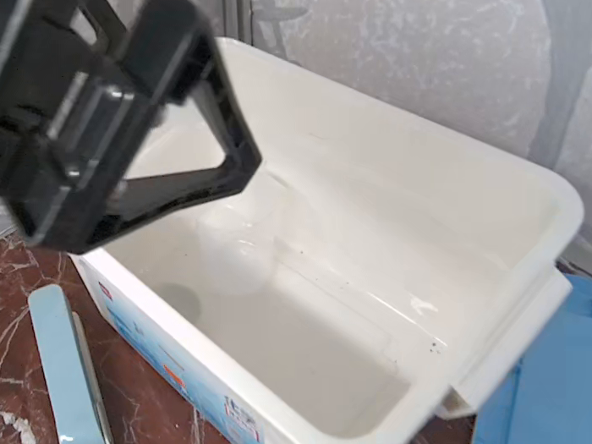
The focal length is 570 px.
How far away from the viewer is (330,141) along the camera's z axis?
0.50 metres

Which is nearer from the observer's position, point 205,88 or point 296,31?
point 205,88

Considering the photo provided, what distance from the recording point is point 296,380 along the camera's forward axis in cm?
49.8

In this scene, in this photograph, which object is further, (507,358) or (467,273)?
(467,273)

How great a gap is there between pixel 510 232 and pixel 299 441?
0.722 feet

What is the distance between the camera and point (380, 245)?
521 mm

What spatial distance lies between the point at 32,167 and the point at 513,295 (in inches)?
11.04

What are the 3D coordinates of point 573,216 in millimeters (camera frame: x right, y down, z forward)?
(153, -1, 391)

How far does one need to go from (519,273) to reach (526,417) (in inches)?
6.85

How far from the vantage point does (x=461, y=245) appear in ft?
1.53

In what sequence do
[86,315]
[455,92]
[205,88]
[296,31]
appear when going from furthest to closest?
[296,31] > [455,92] > [86,315] > [205,88]

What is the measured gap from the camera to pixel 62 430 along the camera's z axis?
408 mm

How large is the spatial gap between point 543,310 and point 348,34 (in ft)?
1.42

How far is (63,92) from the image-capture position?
0.14 metres

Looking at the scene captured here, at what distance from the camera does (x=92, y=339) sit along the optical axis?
1.694 ft

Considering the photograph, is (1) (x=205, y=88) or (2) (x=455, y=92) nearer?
(1) (x=205, y=88)

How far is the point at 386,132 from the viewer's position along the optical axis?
463 mm

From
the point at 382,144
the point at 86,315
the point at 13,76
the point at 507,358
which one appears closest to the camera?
the point at 13,76

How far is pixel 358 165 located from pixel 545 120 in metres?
0.20

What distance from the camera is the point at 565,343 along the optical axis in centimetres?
53.1

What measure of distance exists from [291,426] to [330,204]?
0.879ft

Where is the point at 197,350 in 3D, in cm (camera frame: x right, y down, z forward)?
(-5.7, 6.9, 31.8)

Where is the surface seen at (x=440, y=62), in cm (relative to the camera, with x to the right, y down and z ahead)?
(13.1, -14.5, 63.9)
